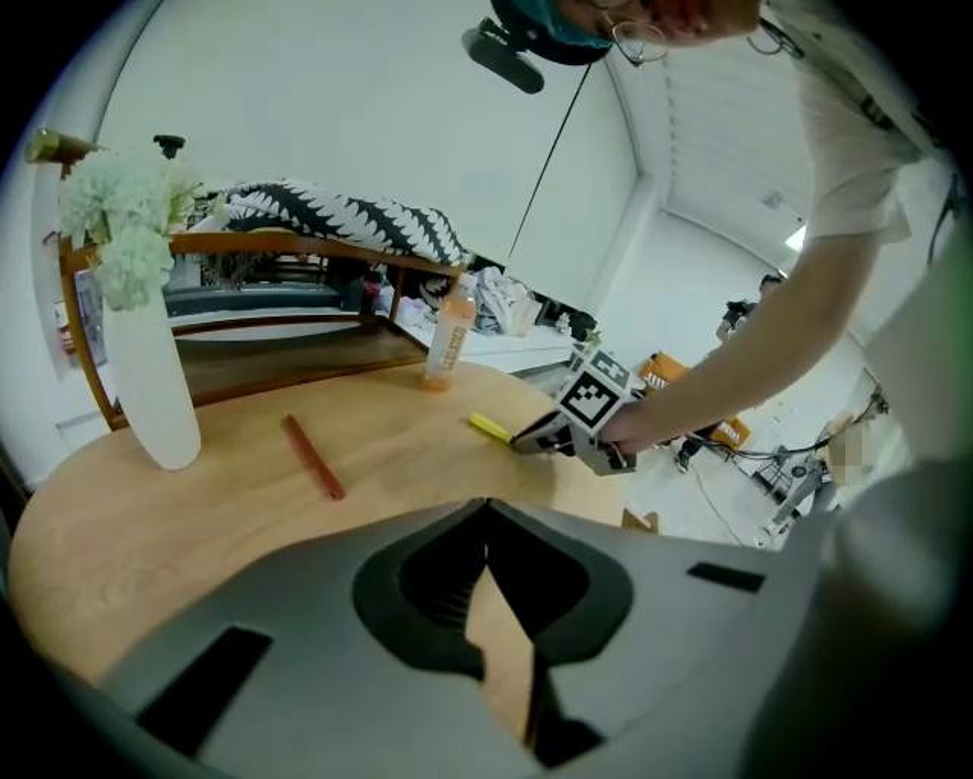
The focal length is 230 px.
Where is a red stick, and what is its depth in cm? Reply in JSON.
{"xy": [312, 458], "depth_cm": 22.4}
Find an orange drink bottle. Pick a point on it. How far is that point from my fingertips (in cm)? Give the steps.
Where the fingertips would meet: at (504, 497), depth ≈ 11.0 cm
Orange drink bottle: at (449, 343), depth ≈ 39.8 cm
Ahead = object depth - fingertip depth = 39.8 - 11.0 = 28.8 cm
Right of the fingertips ≈ -7.8 cm
Down from the fingertips ≈ -14.0 cm
Total distance = sqrt(ahead^2 + right^2 + down^2) = sqrt(28.8^2 + (-7.8)^2 + (-14.0)^2) = 33.0 cm
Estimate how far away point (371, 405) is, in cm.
34.6
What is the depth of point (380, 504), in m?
0.221
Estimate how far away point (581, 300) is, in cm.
256.4
